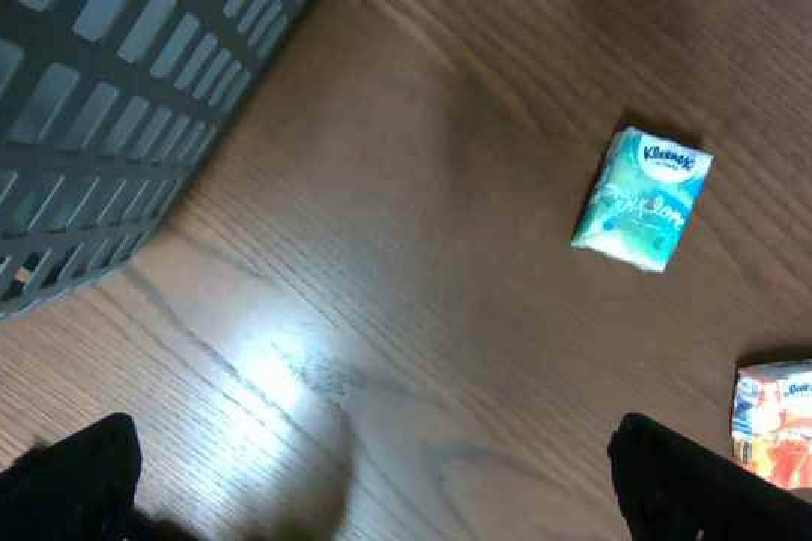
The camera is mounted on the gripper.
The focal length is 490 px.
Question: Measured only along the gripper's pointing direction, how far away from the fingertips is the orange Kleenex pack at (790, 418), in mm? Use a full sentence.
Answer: To be level with the orange Kleenex pack at (790, 418), the gripper must still advance 153 mm.

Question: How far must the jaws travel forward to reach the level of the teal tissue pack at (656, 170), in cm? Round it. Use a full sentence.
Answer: The forward offset of the teal tissue pack at (656, 170) from the gripper's fingertips along the tool axis is 21 cm.

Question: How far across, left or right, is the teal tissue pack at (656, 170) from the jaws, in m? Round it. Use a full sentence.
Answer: In the left-right direction, the teal tissue pack at (656, 170) is displaced from the claw by 0.17 m right.

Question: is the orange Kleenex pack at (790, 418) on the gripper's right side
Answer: Yes

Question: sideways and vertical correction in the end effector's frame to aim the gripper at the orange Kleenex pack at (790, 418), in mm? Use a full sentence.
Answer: To center the orange Kleenex pack at (790, 418) on the tool axis, the gripper moves 254 mm right and 136 mm down.

